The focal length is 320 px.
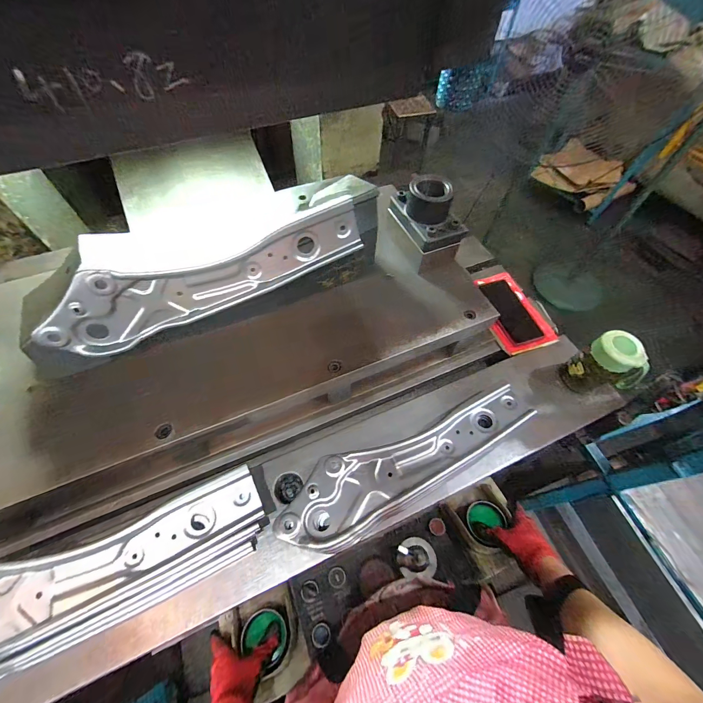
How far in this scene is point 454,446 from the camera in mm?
516

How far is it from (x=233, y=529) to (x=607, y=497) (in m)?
0.885

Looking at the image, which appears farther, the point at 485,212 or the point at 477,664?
the point at 485,212

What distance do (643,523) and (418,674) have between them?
81.9cm

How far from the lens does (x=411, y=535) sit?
607mm

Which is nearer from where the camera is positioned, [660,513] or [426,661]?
[426,661]

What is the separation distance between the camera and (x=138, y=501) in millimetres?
516

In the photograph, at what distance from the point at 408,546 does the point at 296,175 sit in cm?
112.8

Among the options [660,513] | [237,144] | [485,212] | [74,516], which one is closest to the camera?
[74,516]

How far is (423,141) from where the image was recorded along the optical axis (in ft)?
6.783

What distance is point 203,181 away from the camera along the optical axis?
102.9cm

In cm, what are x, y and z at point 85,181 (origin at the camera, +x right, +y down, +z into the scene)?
(-77.9, -49.7, 94.6)

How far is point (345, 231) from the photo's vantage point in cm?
47.4

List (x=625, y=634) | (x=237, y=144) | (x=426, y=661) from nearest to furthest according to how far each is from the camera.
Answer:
1. (x=426, y=661)
2. (x=625, y=634)
3. (x=237, y=144)

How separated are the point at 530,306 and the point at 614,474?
0.485 metres

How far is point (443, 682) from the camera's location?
221 mm

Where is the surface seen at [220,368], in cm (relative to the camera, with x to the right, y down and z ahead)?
(-20.9, 2.7, 51.6)

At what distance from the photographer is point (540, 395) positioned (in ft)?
2.041

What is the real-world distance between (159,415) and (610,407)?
0.779 m

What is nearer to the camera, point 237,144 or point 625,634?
point 625,634

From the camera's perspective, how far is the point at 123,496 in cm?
49.8

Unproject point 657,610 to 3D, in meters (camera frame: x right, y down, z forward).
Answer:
(0.711, 0.601, 0.751)

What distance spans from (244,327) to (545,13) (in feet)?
6.026
